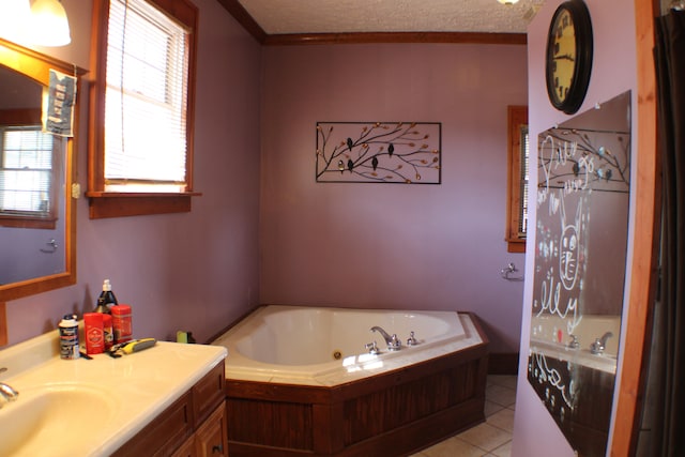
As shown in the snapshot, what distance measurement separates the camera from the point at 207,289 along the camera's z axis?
2.79 metres

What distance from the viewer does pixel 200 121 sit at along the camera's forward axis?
263 centimetres

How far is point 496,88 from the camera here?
3.65m

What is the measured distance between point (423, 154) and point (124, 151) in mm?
2344

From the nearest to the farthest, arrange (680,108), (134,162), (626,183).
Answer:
1. (680,108)
2. (626,183)
3. (134,162)

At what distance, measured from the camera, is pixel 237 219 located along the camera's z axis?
3287 millimetres

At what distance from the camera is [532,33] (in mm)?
1963

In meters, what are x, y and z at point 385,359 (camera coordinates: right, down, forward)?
(0.25, 0.75, 2.63)

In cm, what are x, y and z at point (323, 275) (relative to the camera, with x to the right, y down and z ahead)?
(-15, 38, 377)

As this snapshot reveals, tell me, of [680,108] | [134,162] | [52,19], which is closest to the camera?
[680,108]

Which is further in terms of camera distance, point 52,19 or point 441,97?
point 441,97

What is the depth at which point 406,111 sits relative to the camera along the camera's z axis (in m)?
3.67

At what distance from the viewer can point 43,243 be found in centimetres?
151

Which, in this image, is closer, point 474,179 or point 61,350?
point 61,350

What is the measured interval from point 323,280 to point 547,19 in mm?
2536

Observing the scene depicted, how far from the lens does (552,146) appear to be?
167cm

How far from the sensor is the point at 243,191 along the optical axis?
133 inches

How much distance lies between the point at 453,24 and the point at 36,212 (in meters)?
3.00

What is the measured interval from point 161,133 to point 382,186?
6.30 ft

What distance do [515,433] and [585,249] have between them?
1.16 metres

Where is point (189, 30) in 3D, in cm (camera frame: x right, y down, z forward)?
(-78, -102, 237)

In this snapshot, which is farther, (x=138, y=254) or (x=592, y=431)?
(x=138, y=254)

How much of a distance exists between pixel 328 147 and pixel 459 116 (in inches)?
42.3
